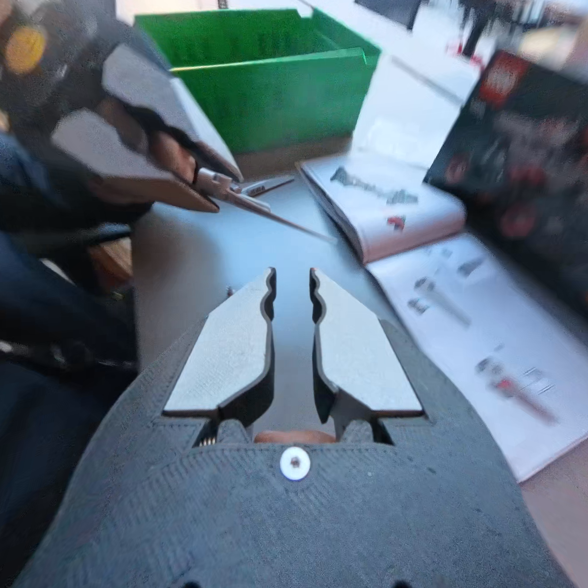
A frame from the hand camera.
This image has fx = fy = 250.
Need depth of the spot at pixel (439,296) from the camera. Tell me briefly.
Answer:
The spot at pixel (439,296) sits 23.4 cm from the camera.
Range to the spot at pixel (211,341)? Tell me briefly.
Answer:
The depth of the spot at pixel (211,341) is 8.4 cm.
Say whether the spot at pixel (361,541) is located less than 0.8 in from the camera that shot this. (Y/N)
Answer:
N
